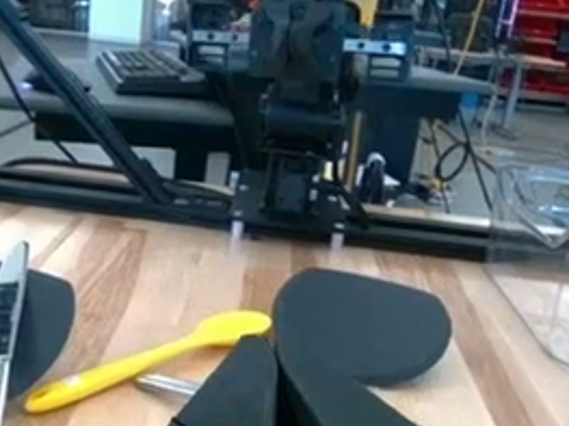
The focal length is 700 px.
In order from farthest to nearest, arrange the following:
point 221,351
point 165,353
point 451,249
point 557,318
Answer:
point 451,249 > point 557,318 > point 221,351 > point 165,353

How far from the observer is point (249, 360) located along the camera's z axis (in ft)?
0.305

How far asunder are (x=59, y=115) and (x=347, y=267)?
17.62 inches

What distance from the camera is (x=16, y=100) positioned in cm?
88.0

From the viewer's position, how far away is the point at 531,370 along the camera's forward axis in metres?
0.550

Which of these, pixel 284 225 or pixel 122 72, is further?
pixel 122 72

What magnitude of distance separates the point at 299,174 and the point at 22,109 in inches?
14.77

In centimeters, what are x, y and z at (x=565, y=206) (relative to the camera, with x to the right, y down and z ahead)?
(25.2, -0.5, 67.2)

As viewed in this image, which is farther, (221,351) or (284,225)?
(284,225)

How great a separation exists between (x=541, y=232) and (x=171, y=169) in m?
0.606

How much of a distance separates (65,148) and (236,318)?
513 millimetres

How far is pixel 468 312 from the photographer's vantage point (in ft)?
2.102

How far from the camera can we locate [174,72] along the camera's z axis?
1211mm

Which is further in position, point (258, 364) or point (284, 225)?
point (284, 225)

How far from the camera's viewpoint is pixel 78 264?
2.021 feet

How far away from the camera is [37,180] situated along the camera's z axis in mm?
797

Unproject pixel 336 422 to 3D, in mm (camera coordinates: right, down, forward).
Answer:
(5, 22, 75)

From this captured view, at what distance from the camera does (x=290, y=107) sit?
72.8cm

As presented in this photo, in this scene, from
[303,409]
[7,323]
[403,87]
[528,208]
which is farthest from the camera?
[403,87]

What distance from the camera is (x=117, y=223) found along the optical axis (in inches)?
28.96

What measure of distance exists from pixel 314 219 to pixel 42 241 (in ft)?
0.936

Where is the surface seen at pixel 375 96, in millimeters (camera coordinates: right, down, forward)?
(135, -178, 1114)

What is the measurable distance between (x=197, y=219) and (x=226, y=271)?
123 mm
